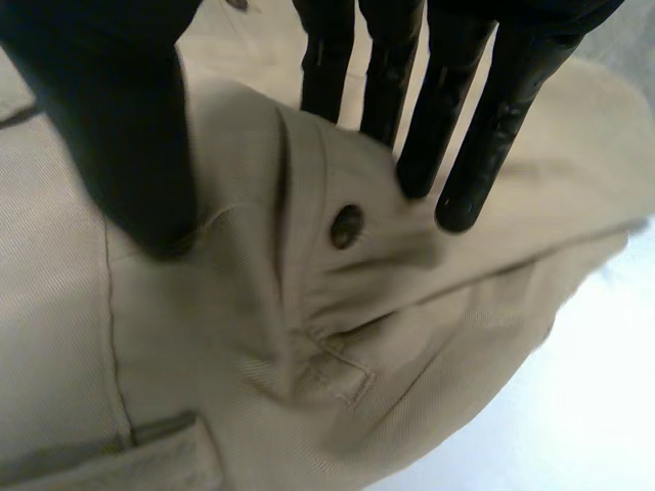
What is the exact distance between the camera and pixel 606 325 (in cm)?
23.7

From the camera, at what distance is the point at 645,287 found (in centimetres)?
26.3

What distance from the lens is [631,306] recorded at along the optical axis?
251 mm

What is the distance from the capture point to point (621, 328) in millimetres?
239
